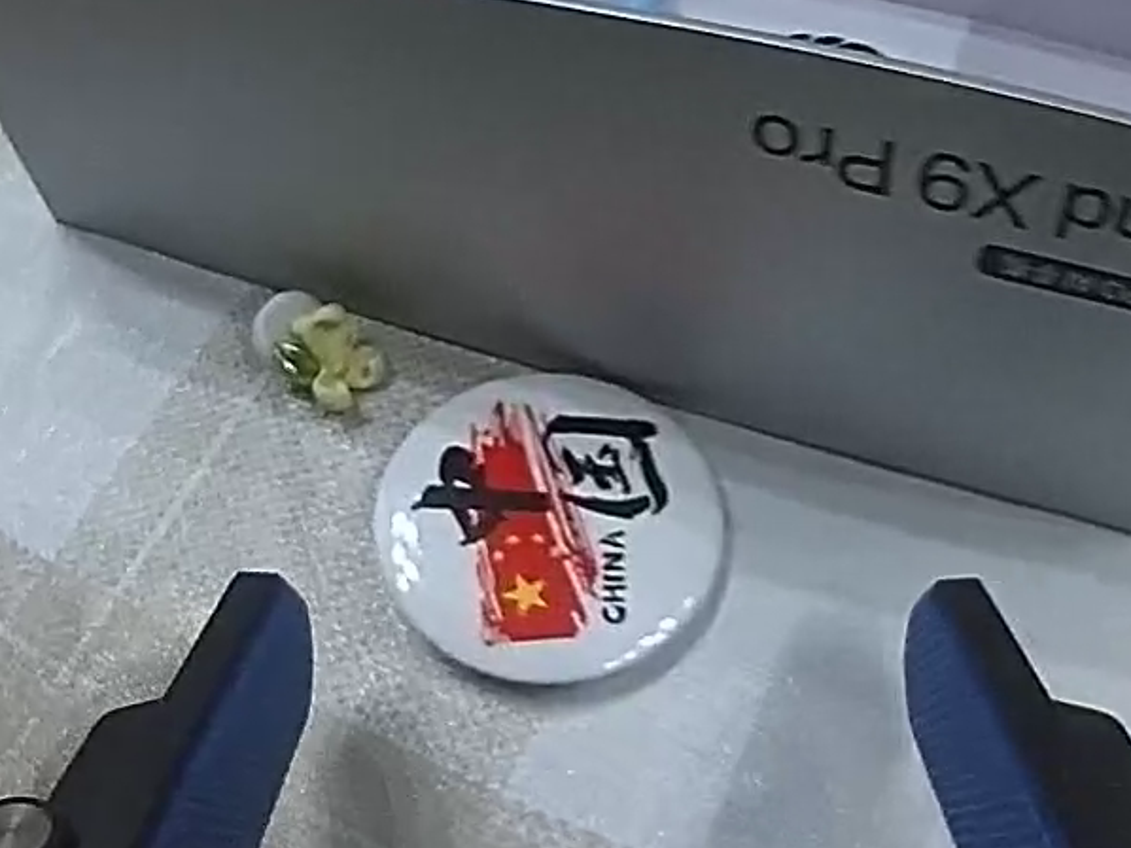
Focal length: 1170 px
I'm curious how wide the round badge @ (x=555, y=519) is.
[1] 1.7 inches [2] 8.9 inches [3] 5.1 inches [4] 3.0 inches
[1] 1.7 inches
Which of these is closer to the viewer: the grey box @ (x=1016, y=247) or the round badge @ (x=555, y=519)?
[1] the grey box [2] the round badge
[1] the grey box
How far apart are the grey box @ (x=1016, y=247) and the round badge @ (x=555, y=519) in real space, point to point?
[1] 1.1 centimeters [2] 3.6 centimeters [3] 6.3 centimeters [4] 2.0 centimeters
[3] 6.3 centimeters
